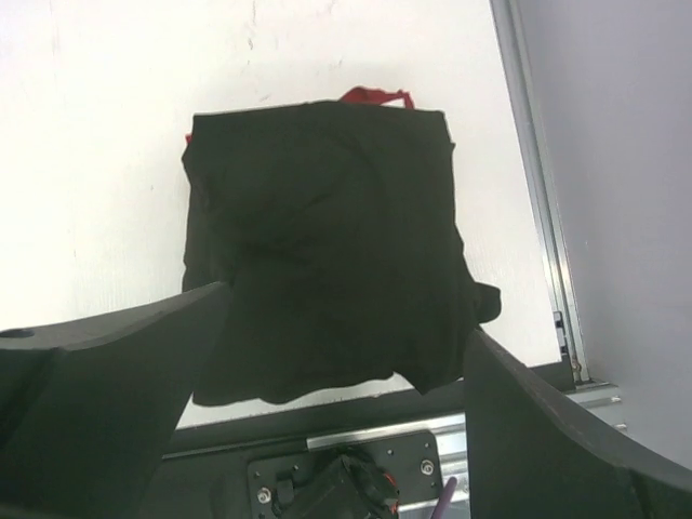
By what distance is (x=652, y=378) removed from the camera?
41.5 cm

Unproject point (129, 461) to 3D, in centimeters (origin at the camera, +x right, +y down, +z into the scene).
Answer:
(-5.2, 4.7, 10.0)

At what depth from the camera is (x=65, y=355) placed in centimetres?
7.2

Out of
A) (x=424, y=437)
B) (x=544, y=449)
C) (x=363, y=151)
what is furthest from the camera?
(x=424, y=437)

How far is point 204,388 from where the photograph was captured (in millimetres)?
369

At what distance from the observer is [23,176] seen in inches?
17.43

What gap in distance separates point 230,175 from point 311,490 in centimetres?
30.0

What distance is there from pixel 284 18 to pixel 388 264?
0.326m

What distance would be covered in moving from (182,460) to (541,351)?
0.395 metres

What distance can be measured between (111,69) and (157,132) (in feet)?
0.289

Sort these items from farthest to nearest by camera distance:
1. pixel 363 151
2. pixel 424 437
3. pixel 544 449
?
pixel 424 437 → pixel 363 151 → pixel 544 449

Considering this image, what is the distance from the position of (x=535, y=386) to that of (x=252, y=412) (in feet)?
1.270

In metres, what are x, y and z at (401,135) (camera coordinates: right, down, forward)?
(0.043, -0.103, 0.335)

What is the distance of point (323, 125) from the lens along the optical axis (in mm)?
347

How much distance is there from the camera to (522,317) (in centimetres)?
46.0

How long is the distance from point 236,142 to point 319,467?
0.325 m

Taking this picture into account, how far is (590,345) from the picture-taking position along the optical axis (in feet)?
1.613

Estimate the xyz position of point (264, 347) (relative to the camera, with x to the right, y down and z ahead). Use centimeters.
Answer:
(-7.1, 7.0, 35.9)

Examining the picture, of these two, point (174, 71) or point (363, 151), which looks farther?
point (174, 71)

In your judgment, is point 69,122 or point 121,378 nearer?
point 121,378

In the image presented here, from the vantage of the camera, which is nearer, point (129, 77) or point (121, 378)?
point (121, 378)

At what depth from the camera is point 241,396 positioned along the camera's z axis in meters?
0.371

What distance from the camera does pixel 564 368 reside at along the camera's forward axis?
0.462 metres
